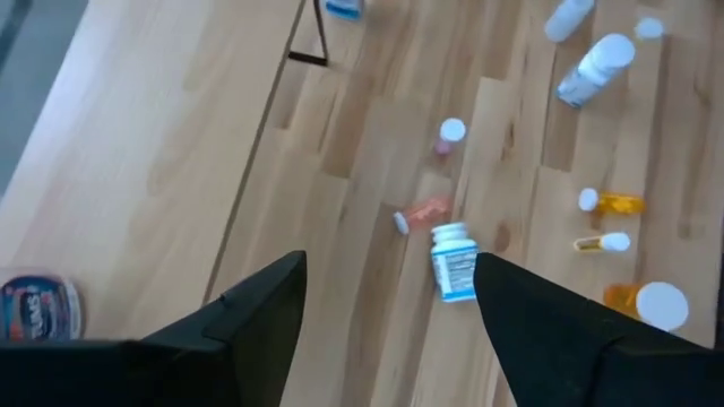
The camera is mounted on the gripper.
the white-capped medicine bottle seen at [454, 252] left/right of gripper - right
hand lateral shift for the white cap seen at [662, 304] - right by 28.2 centimeters
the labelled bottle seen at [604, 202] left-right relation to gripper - right
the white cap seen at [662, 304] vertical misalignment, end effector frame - down by 15.7 centimeters
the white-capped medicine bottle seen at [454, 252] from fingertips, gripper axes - right by 8.6 centimeters / down by 12.7 centimeters / forward by 26.0 centimeters
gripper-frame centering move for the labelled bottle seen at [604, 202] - right by 27.1 centimeters / down by 8.7 centimeters
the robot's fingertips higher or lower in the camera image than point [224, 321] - higher
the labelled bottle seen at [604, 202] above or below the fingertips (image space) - above
